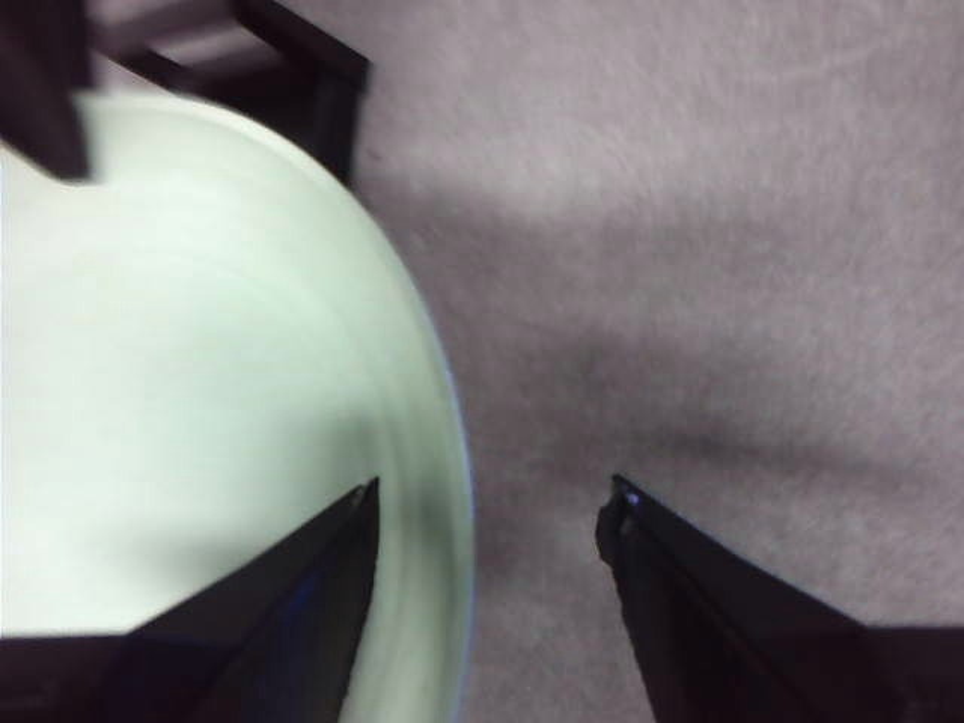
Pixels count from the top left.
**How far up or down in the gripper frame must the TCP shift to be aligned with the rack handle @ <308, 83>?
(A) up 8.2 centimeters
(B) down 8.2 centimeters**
A

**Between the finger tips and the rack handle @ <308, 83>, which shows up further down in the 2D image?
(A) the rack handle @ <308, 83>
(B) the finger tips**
B

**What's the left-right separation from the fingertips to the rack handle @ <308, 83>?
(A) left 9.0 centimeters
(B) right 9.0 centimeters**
A

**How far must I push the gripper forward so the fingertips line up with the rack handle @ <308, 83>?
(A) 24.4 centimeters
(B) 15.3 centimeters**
A

